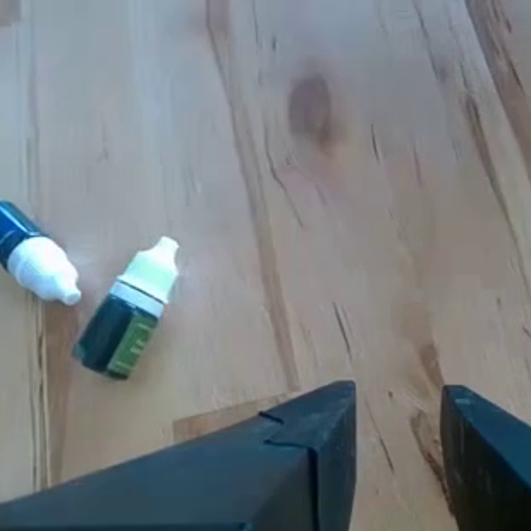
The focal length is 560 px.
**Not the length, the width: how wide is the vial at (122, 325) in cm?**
1.7

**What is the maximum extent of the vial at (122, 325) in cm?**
5.3

